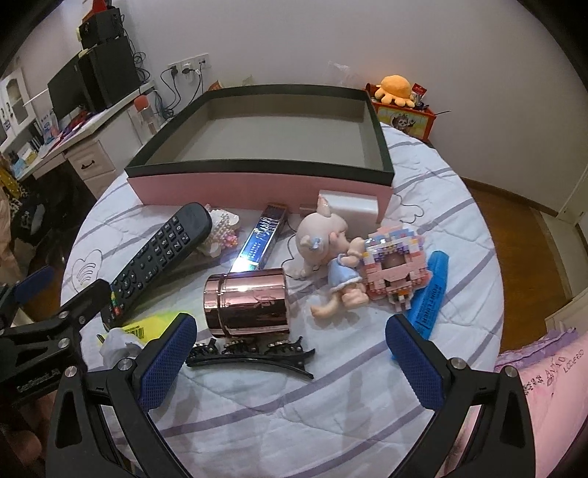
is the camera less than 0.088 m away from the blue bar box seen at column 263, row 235 No
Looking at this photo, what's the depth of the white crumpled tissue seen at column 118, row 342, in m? 0.110 m
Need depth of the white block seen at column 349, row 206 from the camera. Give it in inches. 6.8 in
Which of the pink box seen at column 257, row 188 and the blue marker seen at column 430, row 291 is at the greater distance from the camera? The pink box
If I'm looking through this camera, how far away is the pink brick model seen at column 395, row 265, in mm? 154 mm
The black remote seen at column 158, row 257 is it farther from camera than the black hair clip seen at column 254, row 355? Yes
